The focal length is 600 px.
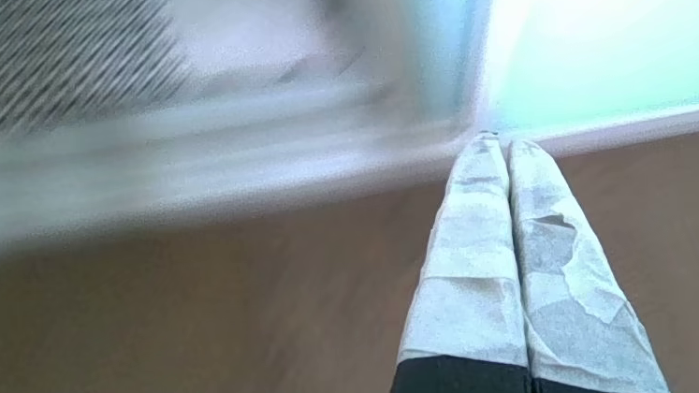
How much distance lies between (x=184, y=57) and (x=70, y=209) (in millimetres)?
258

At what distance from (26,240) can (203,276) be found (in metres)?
0.224

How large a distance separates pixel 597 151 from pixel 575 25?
376mm

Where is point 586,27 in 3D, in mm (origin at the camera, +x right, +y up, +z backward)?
(201, 145, -489)

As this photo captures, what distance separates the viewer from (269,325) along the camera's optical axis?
0.817 metres

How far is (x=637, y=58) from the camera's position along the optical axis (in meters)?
0.558

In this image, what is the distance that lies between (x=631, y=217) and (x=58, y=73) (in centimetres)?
72.5

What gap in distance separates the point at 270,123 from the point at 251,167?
63 mm

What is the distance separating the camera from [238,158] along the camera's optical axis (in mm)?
802

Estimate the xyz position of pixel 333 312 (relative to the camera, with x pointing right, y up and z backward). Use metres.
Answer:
(-0.018, -0.152, -0.811)

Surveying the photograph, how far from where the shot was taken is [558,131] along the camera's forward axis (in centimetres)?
74.6

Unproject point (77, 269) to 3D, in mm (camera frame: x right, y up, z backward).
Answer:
(-355, -96, -867)

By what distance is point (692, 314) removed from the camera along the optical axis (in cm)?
75.0

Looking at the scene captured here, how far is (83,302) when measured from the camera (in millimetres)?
855

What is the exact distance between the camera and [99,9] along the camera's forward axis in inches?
27.97

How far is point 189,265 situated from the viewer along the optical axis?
2.788 feet

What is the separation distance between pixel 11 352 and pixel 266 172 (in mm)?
402

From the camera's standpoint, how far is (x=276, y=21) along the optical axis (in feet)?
2.298
